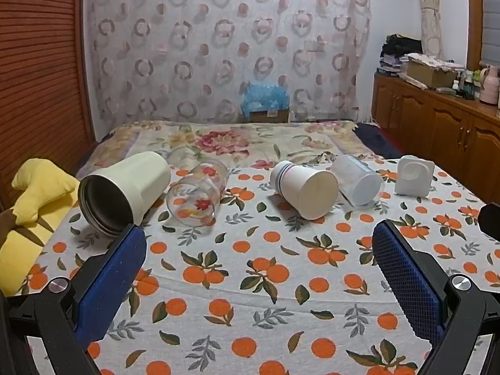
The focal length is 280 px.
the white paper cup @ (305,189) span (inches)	3.7
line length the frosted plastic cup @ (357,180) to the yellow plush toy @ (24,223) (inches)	24.4
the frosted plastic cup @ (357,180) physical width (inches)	2.1
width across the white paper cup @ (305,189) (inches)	2.4
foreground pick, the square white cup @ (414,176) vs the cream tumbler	cream tumbler
